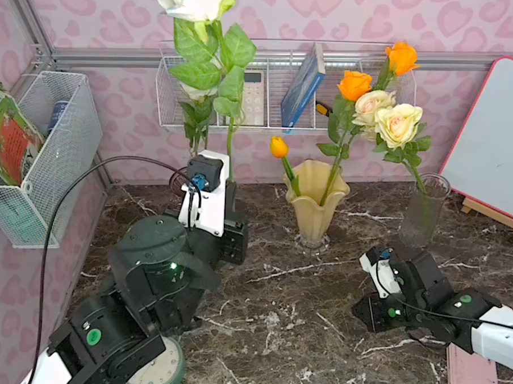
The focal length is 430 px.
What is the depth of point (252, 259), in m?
1.066
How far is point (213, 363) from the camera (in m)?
0.900
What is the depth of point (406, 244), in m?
1.085
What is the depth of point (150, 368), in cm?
86.0
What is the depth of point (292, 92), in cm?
97.9
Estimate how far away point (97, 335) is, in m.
0.397
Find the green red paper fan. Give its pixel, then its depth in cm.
(9, 139), 76.9 cm
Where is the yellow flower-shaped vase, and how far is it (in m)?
(312, 215), 0.940 m
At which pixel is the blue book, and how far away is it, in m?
(300, 93), 0.912 m
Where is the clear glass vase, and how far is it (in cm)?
(431, 188), 100.2 cm
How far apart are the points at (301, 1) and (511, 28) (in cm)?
46.4
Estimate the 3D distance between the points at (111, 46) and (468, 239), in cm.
98.7
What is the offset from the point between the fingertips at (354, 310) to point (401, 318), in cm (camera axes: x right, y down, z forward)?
5.7, -1.6, -13.1
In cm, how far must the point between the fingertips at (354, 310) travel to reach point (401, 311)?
14.8
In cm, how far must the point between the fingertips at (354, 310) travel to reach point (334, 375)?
15.4
